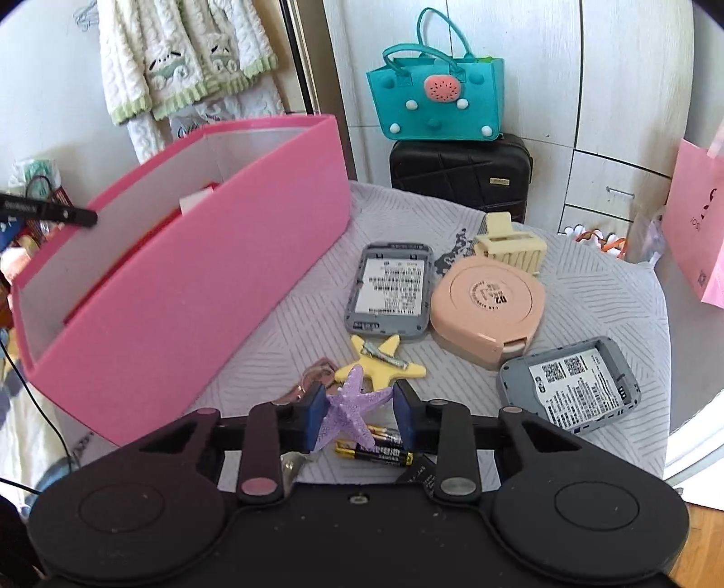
[request] depth from camera for the teal felt bag at (437, 95)
Answer in a sentence.
[reply] It's roughly 62.2 cm from the lens.
[request] Distance of point (280, 201) from the lens? Tell me briefly.
[reply] Looks like 22.4 cm.
[request] What's the spatial distance between the purple starfish at (353, 410) and the pink box at (190, 290)? Tell me briefly.
[reply] Somewhere around 11.8 cm.
[request] which is deeper the black suitcase at (459, 174) or point (207, 215)
Tell me briefly.
[reply] the black suitcase at (459, 174)
